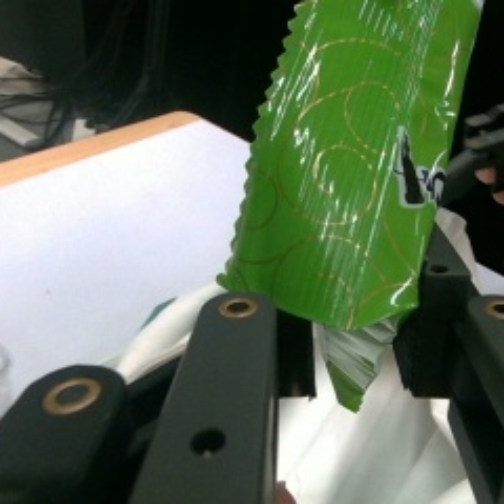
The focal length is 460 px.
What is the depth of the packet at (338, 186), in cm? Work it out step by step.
Actual size ≈ 4.0 cm
Edges: (246, 166), (436, 209)
Apparent size = √((436 - 246)² + (209 - 166)²) = 195 px
Depth = focal length × actual size / apparent size = 460 × 4.0 / 195 = 9.4 cm
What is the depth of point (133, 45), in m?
1.56
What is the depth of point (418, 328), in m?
0.09
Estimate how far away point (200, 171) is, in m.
0.54
